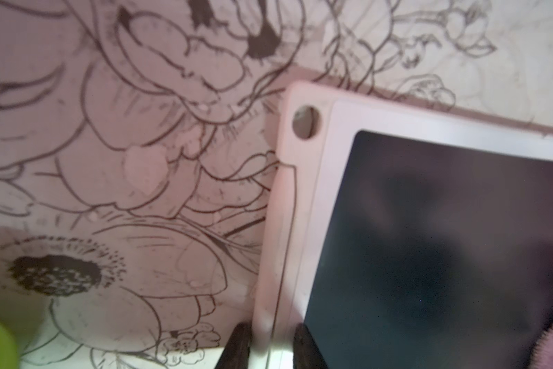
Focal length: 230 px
To center on the tablet seen at (441, 223), the arm must translate right.
Only counting the approach direction, the tablet seen at (441, 223) is forward of the fingertip plane by 1.3 centimeters.
In the wrist view, the vertical jog that puts the tool tip in line with the tablet seen at (441, 223) is 4.2 centimeters up.
